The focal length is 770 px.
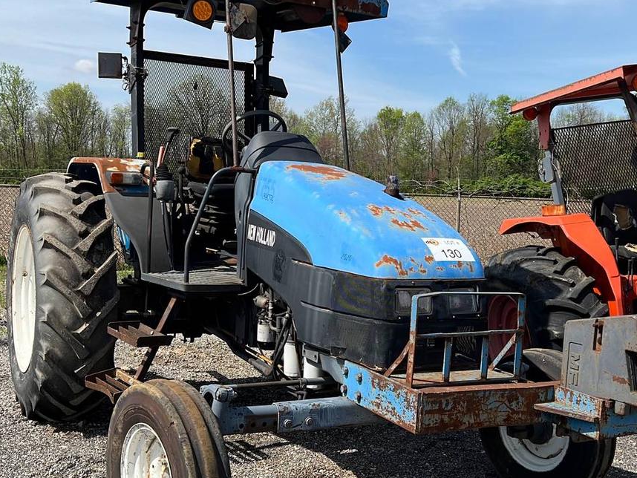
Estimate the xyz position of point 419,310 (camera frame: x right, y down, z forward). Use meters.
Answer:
(0.41, 0.29, 3.11)

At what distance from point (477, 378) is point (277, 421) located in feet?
2.76

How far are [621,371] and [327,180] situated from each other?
160cm

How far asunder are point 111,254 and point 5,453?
128cm

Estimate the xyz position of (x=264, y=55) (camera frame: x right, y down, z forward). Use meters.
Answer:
(-0.38, -1.31, 5.52)

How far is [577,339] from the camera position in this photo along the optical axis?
9.89 ft

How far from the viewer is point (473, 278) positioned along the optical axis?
10.9 feet

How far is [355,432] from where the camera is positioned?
4995 millimetres

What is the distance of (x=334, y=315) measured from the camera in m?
3.24

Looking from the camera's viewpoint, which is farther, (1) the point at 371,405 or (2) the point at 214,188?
(2) the point at 214,188

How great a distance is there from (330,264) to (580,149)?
11.4ft

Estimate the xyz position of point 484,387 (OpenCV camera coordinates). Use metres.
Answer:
(0.63, 0.57, 2.89)

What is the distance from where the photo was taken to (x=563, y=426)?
307cm

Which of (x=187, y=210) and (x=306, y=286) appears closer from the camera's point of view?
(x=306, y=286)

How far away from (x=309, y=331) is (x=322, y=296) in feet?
0.62

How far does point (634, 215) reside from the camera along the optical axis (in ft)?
18.6

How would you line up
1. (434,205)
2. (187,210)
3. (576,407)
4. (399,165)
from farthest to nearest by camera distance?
1. (399,165)
2. (434,205)
3. (187,210)
4. (576,407)

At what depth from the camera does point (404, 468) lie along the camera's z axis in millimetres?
4363

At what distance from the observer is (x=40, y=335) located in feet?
14.4

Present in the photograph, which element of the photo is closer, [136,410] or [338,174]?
[136,410]

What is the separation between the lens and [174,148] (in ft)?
17.3

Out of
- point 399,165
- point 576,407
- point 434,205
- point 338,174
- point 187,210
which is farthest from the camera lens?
point 399,165

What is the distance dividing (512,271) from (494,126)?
42480mm
